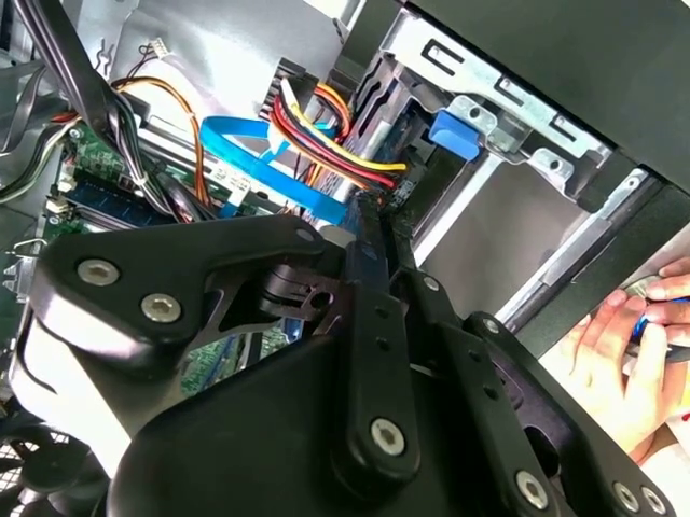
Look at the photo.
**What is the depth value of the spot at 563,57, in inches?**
4.6in

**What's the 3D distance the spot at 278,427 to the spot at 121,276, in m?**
0.036m

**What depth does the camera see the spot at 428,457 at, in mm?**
71mm

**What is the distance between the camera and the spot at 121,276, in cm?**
7.1cm

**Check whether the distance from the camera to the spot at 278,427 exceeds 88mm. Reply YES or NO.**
NO

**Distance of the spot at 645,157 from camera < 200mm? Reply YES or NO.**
YES

